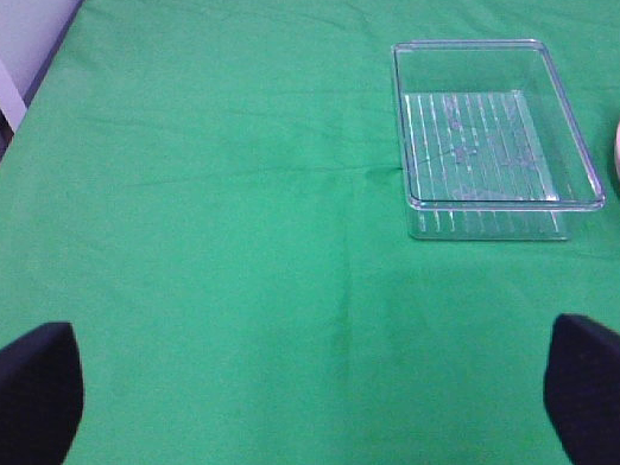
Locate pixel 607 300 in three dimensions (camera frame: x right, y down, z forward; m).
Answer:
(0.204, 0.047, 0.407)

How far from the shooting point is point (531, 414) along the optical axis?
14.25 inches

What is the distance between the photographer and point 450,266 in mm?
427

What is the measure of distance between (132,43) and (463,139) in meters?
0.349

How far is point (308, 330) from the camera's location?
1.306ft

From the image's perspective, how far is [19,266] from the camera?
0.434 metres

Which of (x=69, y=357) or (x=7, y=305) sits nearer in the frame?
(x=69, y=357)

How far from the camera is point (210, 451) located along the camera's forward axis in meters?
0.353

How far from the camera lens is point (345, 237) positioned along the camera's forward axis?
444mm

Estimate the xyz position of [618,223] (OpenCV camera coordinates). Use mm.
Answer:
(233, -7, 447)

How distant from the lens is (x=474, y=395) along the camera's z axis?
369 millimetres

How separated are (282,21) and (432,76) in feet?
0.606

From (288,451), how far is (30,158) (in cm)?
33.0

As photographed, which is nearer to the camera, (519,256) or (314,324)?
(314,324)

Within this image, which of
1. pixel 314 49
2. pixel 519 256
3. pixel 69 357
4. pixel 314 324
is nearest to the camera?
pixel 69 357

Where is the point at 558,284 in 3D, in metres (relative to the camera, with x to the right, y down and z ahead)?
(0.175, 0.036, 0.416)

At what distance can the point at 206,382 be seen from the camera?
0.378 metres

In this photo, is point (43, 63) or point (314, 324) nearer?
point (314, 324)

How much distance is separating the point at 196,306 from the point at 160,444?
9.2cm

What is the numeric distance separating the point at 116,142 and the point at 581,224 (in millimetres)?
386

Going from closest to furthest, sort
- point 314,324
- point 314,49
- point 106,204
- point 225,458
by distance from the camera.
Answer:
point 225,458, point 314,324, point 106,204, point 314,49

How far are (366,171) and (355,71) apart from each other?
5.26 inches

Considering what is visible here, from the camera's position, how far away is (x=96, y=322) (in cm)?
40.4
